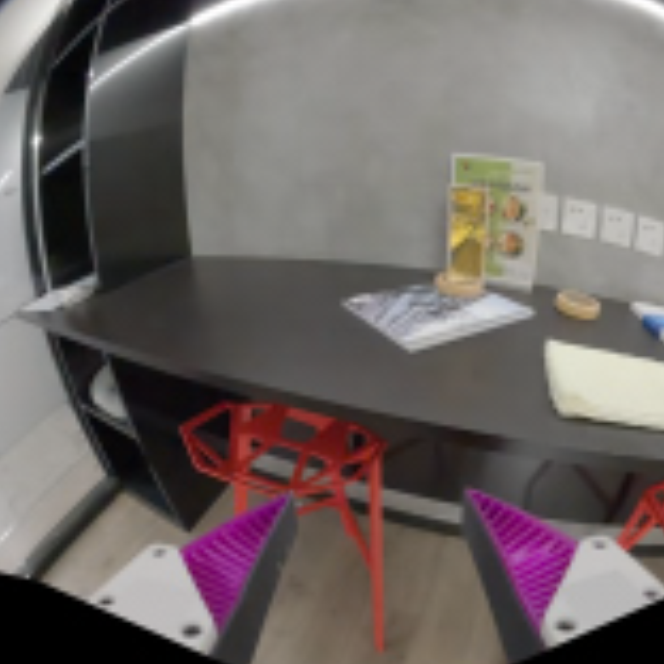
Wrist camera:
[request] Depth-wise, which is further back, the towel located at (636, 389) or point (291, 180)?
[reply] Point (291, 180)
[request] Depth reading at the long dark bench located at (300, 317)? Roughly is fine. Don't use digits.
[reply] Sixty-nine centimetres
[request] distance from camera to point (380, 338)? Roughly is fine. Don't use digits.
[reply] Fifty-nine centimetres
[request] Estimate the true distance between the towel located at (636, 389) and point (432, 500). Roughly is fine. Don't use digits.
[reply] One hundred two centimetres
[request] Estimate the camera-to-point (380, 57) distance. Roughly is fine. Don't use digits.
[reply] Seventy-seven centimetres
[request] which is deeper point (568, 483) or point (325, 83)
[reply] Point (568, 483)
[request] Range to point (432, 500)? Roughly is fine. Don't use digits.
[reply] One hundred twenty-four centimetres
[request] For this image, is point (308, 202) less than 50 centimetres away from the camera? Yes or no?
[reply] No
